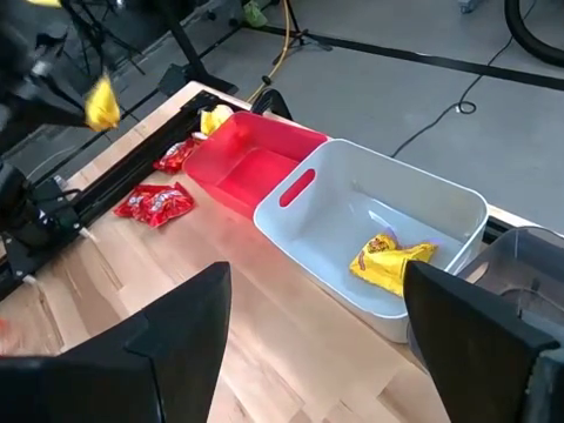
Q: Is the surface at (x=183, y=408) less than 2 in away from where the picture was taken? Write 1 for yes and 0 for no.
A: 0
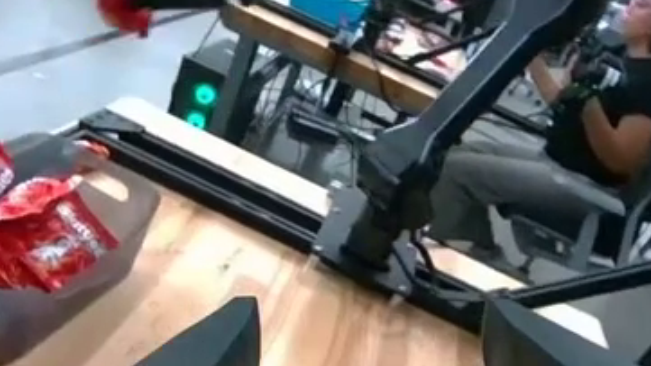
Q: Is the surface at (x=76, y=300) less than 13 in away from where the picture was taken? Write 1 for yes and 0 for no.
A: 0
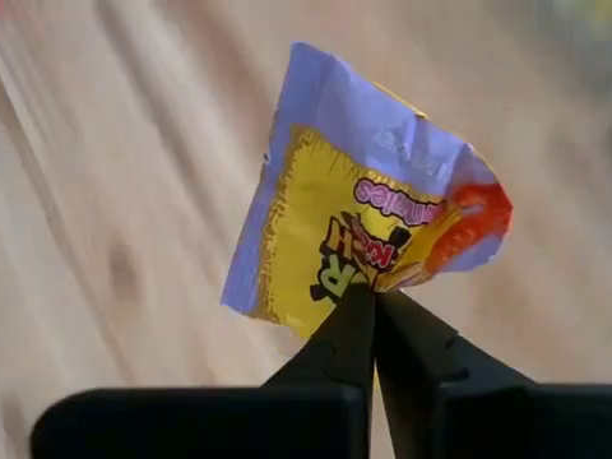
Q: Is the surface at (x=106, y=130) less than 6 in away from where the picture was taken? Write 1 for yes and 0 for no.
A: 0
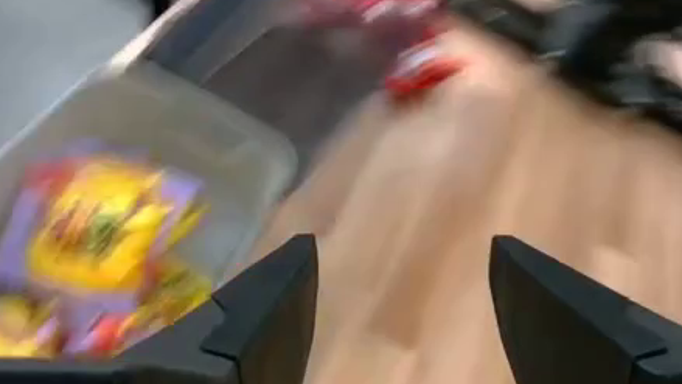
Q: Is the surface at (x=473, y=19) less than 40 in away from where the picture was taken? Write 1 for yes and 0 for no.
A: 1
